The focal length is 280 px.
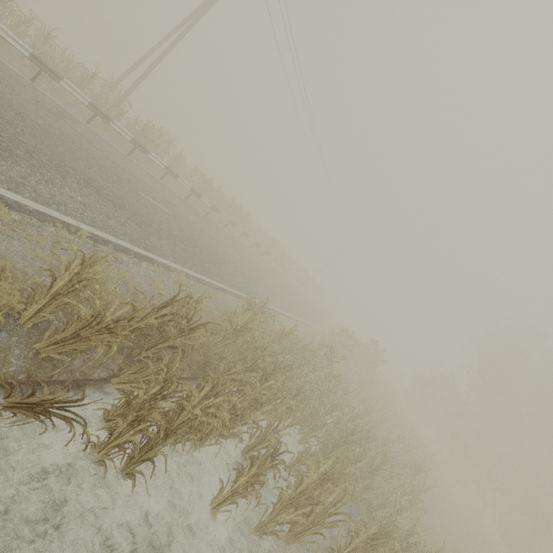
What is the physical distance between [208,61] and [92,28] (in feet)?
108

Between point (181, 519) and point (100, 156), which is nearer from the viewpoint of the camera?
point (181, 519)

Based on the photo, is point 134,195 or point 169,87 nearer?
point 134,195

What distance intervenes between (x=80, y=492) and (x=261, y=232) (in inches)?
935

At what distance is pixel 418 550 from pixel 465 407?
76.3ft

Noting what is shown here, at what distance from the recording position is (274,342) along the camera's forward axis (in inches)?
385

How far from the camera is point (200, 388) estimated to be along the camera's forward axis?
504cm

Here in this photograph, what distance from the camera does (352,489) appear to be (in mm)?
5609

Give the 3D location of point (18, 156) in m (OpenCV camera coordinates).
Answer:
(-5.63, -2.61, 6.04)

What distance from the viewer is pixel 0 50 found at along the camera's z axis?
31.1ft

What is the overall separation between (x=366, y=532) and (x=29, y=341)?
7.10 meters

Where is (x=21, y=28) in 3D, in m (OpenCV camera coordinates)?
(-9.08, -8.80, 9.83)

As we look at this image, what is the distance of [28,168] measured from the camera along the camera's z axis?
20.0ft

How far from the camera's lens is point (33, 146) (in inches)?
264

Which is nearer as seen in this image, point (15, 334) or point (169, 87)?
point (15, 334)

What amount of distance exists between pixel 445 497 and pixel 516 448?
485 inches

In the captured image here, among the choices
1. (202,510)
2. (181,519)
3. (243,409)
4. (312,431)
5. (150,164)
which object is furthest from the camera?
(150,164)

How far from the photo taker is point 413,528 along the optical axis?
7.66 metres

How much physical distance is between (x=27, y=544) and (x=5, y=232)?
14.8 feet

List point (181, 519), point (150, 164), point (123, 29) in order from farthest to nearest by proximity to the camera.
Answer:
point (123, 29) → point (150, 164) → point (181, 519)

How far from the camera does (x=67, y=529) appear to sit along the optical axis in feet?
11.0

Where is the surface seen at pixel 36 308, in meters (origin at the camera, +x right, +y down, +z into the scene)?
(-3.38, 0.44, 3.90)
